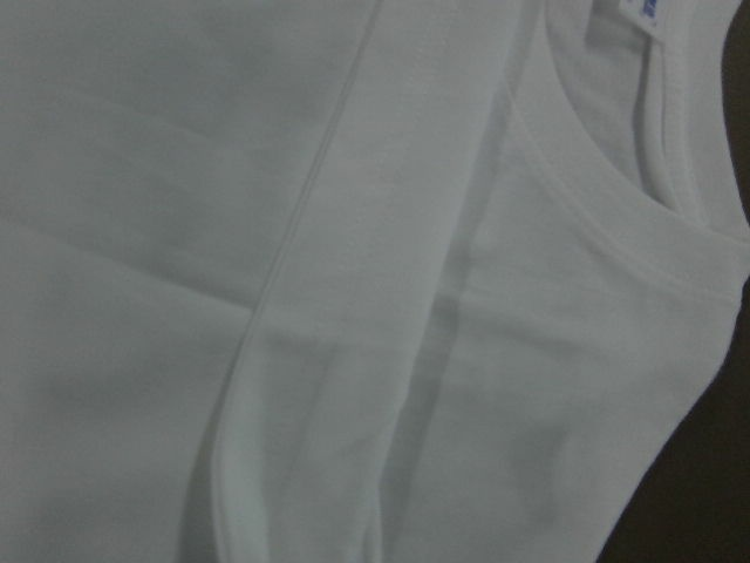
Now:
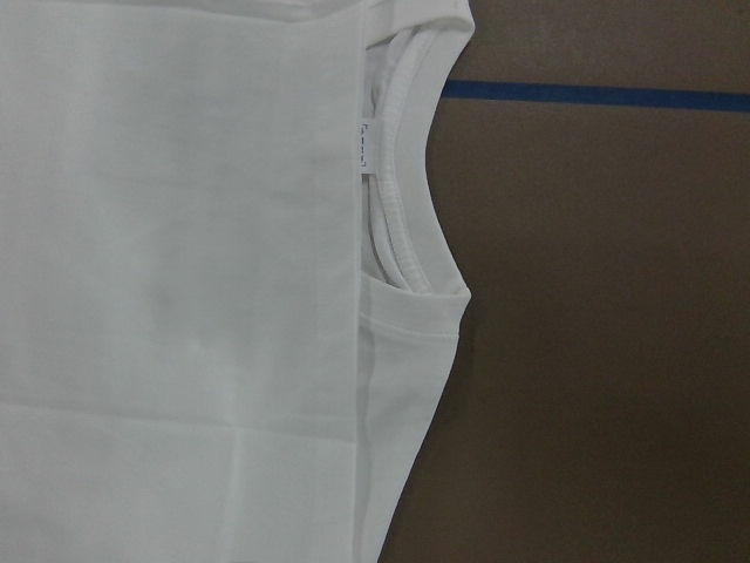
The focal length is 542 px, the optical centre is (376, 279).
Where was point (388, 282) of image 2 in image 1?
[654, 196]
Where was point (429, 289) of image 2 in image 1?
[708, 226]
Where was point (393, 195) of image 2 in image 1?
[679, 80]
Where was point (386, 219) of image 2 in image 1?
[664, 110]
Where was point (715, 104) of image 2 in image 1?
out of view
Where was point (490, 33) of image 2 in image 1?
out of view
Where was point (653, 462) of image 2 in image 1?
out of view
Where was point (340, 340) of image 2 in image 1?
[572, 263]
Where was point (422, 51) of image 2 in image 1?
out of view
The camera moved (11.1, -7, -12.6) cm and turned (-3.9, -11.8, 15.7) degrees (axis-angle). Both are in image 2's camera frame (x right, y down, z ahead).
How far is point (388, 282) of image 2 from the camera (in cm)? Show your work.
Same point in image 1: (654, 196)
Lens distortion: small
Without the rotation = (654, 196) rotated by (3.9, 11.8, -15.7) degrees = (774, 43)
Shift in x = 774 - 388 = 386 px
Pixels from centre = 774 - 376 = 398 px
Depth = (focal length * move right - pixels from centre * move ahead) / shift = (542 * 11.1 - 398 * (-12.6)) / 386 = (6016.2 - (-5014.8)) / 386 = 11031 / 386 = 28.6 cm
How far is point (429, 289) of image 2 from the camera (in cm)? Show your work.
Same point in image 1: (708, 226)
Lens distortion: small
Without the rotation = (708, 226) rotated by (3.9, 11.8, -15.7) degrees = (853, 55)
Shift in x = 853 - 429 = 424 px
Pixels from centre = 853 - 376 = 477 px
Depth = (focal length * move right - pixels from centre * move ahead) / shift = (542 * 11.1 - 477 * (-12.6)) / 424 = (6016.2 - (-6010.2)) / 424 = 12026.4 / 424 = 28.4 cm
